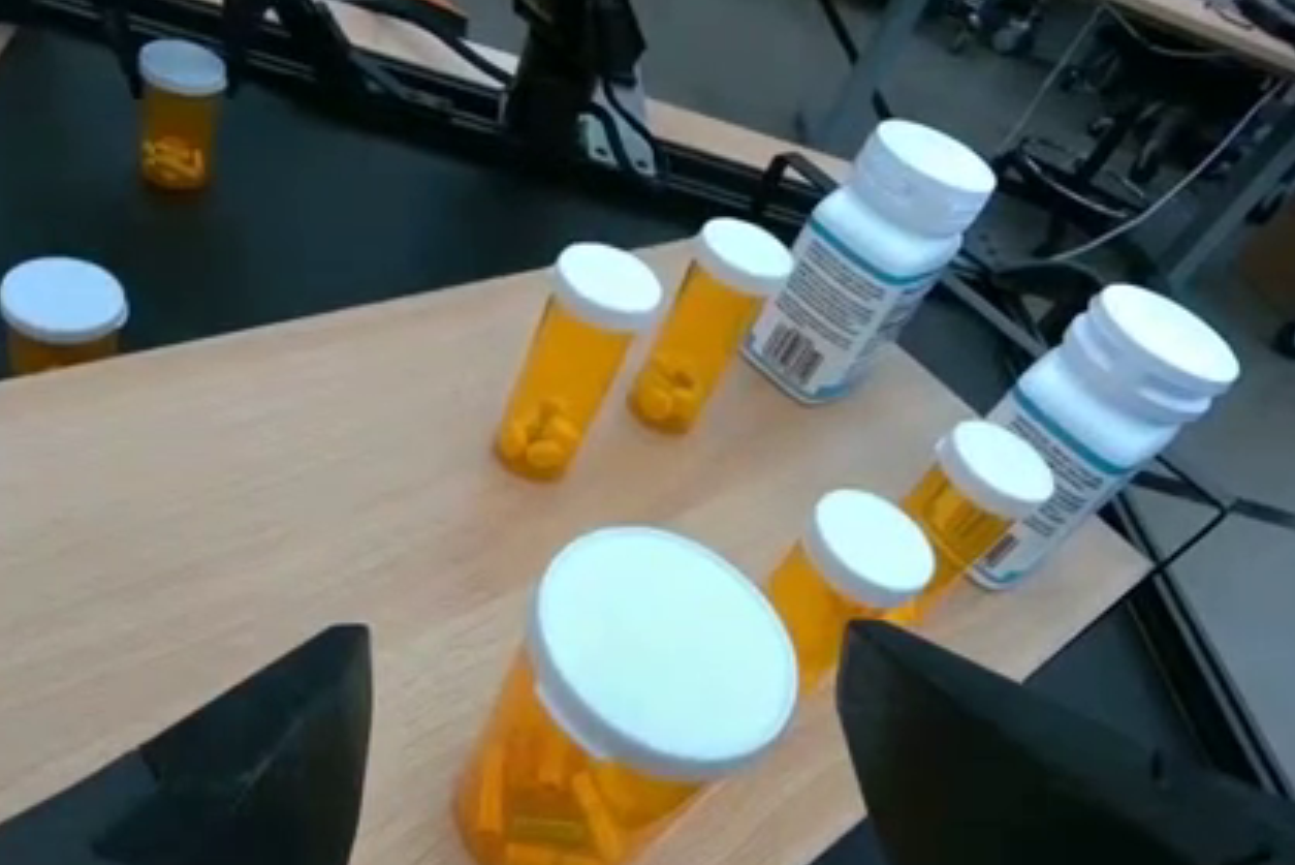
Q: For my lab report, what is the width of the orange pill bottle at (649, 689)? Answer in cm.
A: 3.5 cm
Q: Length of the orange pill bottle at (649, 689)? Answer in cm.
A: 7.4 cm
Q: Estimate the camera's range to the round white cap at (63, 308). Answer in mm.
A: 381 mm
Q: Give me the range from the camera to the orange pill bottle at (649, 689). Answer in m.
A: 0.152 m
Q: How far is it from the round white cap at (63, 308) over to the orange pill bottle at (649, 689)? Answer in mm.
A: 314 mm
